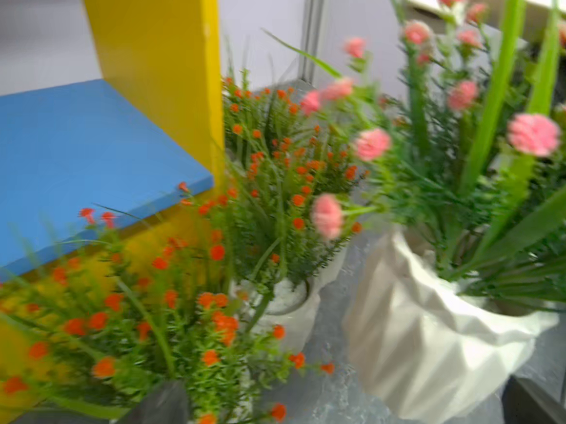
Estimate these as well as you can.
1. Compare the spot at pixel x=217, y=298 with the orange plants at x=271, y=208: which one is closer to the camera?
spot at pixel x=217, y=298
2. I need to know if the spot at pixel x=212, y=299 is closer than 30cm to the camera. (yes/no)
yes
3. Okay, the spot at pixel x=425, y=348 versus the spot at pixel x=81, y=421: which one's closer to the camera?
spot at pixel x=425, y=348
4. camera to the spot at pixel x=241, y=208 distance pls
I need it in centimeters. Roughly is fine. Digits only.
25
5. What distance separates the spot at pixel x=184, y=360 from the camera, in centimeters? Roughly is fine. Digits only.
19
